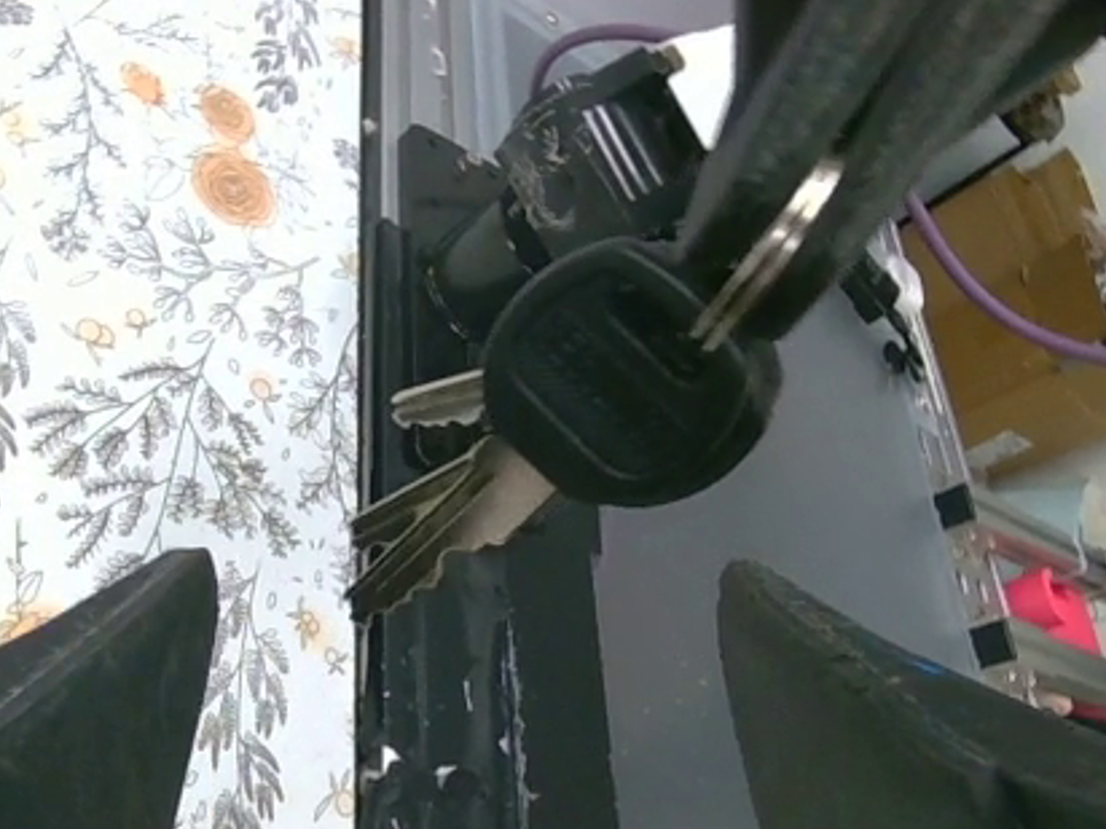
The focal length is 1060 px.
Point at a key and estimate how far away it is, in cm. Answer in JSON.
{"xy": [629, 371], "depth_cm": 9.2}
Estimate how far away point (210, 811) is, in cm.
33.3
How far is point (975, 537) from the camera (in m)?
0.780
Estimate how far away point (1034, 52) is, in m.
0.121
